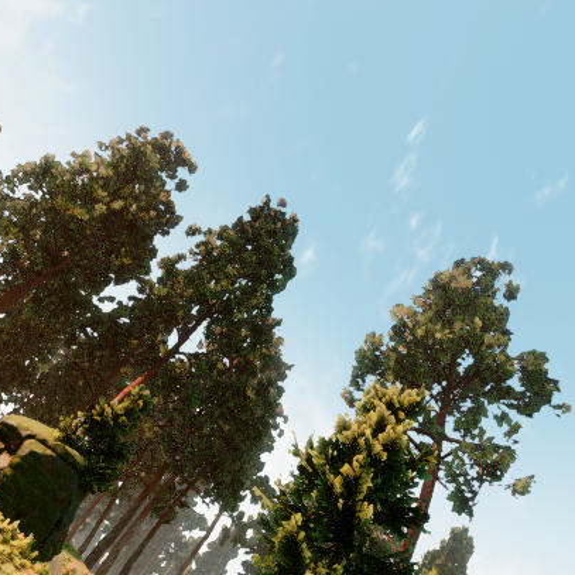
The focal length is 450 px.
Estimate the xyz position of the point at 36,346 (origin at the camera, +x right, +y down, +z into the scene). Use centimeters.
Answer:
(-2623, 636, 4608)

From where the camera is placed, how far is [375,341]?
170 feet

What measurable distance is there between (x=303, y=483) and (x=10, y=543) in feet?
27.5

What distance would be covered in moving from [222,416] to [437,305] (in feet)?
111

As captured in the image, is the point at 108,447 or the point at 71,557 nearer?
the point at 108,447

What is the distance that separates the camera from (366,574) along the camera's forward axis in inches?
493

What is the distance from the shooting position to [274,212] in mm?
39984

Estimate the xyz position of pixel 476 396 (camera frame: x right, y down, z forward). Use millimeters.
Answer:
(21384, 12515, 51048)

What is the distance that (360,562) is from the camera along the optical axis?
13461mm

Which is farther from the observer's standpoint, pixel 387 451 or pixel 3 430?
pixel 3 430

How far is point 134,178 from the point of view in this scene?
167 feet

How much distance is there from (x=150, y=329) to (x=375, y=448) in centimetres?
3322

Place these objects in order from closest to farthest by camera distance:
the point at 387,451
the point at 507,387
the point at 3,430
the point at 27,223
the point at 387,451 → the point at 3,430 → the point at 27,223 → the point at 507,387

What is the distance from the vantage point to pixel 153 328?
4098 centimetres

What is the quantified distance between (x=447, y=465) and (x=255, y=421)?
59.1 feet

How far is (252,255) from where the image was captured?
35131 millimetres

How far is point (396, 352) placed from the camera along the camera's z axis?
53.5 m

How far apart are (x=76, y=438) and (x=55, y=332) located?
123ft

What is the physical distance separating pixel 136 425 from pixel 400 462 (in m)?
9.45

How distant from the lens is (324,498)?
1282cm

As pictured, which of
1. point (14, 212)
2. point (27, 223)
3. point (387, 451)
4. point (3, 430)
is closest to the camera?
point (387, 451)

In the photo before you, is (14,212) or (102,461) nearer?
(102,461)

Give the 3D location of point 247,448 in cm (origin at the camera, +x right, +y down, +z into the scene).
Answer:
(-378, 1558, 4229)
